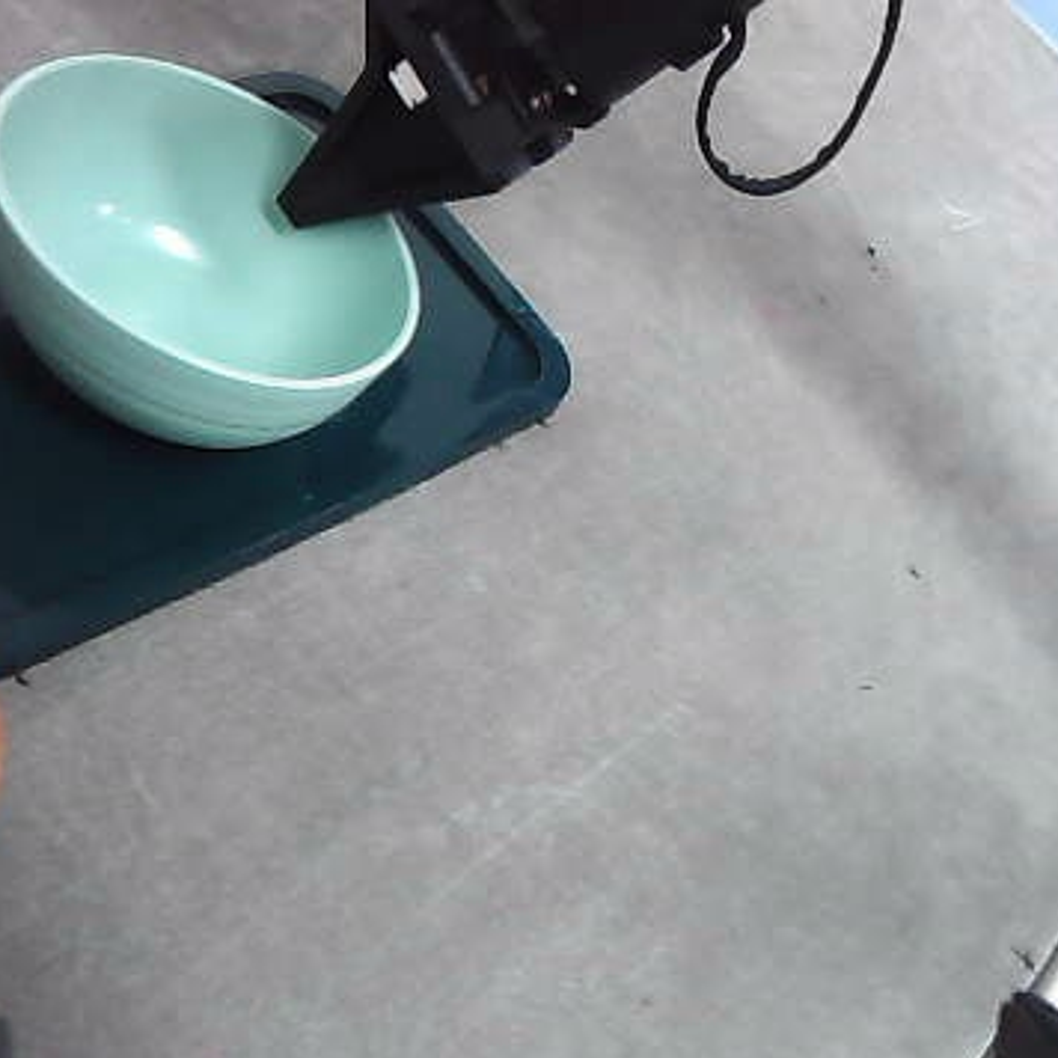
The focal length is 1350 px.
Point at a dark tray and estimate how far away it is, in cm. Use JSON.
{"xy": [43, 521], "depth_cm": 36.4}
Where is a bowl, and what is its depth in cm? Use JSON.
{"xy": [206, 319], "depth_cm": 42.3}
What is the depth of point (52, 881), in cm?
32.1
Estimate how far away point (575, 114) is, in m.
0.386
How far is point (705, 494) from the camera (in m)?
0.502
